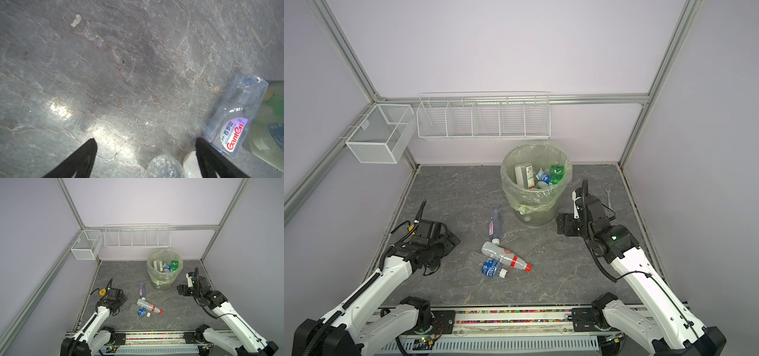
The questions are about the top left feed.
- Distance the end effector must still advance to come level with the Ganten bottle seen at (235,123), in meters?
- Around 0.070 meters forward.
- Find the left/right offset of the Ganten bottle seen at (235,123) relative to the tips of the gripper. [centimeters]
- That's 16.5 centimeters to the right.
